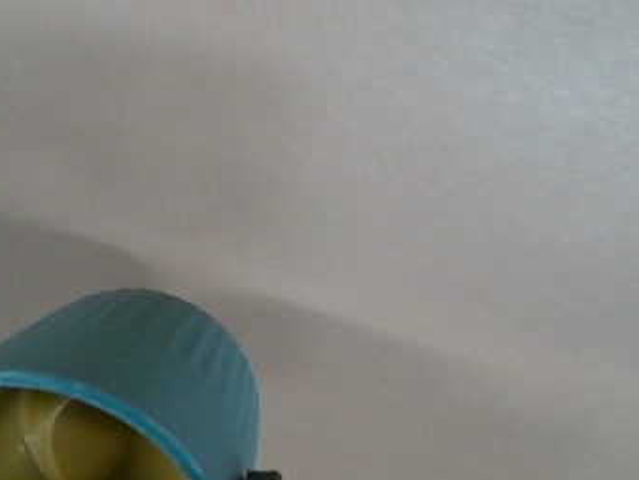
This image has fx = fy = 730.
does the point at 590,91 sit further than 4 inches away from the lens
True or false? true
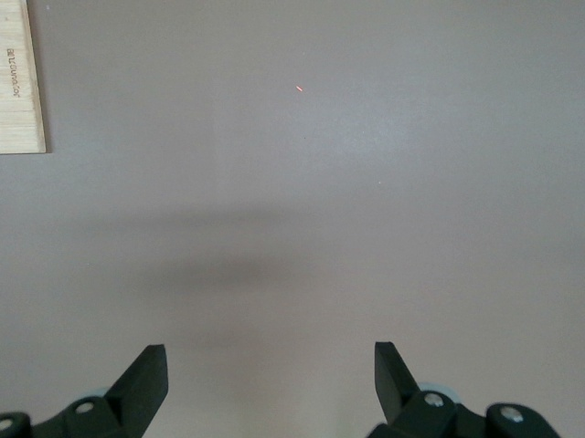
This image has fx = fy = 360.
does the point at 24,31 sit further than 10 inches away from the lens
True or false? true
